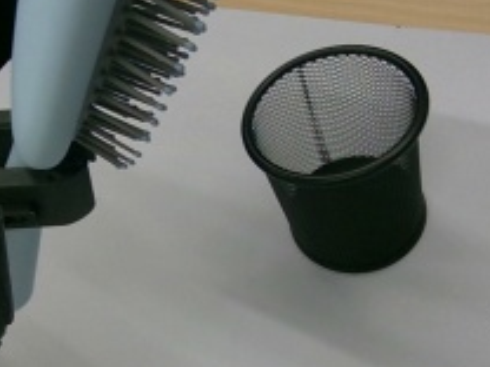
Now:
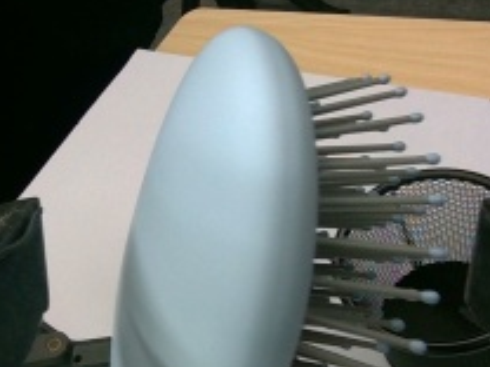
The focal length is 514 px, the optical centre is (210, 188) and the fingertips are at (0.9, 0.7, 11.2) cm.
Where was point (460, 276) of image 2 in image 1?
[366, 165]
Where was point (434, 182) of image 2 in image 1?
[341, 58]
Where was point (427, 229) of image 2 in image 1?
[333, 102]
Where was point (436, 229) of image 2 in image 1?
[343, 103]
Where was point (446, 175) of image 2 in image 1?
[352, 50]
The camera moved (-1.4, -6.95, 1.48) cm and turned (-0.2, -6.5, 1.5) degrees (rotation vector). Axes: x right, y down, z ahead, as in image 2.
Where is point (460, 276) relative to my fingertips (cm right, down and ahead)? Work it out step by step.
Same point in image 1: (366, 165)
Lens distortion: small
Corrected for the turn = (366, 165) rotated by (0.2, 6.5, -1.5) degrees = (432, 157)
Parallax in y = 157 - 276 = -119 px
Pixels from centre = 157 - 188 = -31 px
Depth = (focal length * move down - pixels from centre * move ahead) / parallax = (514 * (-6.95) - (-31) * 1.48) / (-119) = (-3572.3 - (-45.88)) / (-119) = -3526.42 / (-119) = 29.6 cm
Right of the camera = (x - centre x) * depth / focal length = (460 - 210) * 29.6 / 514 = 14.4 cm
Down from the camera = (y - centre y) * depth / focal length = (276 - 188) * 29.6 / 514 = 5.1 cm
Offset = (right, down, depth) - fingertips = (14.4, 5.1, 29.6) - (0.9, 0.7, 11.2) = (13.5, 4.4, 18.4) cm
If I closed now, would that point be between the fingertips? no
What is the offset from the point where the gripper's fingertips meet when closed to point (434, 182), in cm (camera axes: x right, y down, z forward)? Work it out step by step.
Same point in image 1: (341, 58)
Lens distortion: small
Corrected for the turn = (341, 58) rotated by (0.2, 6.5, -1.5) degrees = (402, 47)
Parallax in y = 47 - 182 = -135 px
Pixels from centre = 47 - 188 = -141 px
Depth = (focal length * move down - pixels from centre * move ahead) / parallax = (514 * (-6.95) - (-141) * 1.48) / (-135) = (-3572.3 - (-208.68)) / (-135) = -3363.62 / (-135) = 24.9 cm
Right of the camera = (x - centre x) * depth / focal length = (434 - 210) * 24.9 / 514 = 10.9 cm
Down from the camera = (y - centre y) * depth / focal length = (182 - 188) * 24.9 / 514 = -0.3 cm
Offset = (right, down, depth) - fingertips = (10.9, -0.3, 24.9) - (0.9, 0.7, 11.2) = (10.0, -1.0, 13.7) cm
If I closed now, would that point be between the fingertips? no
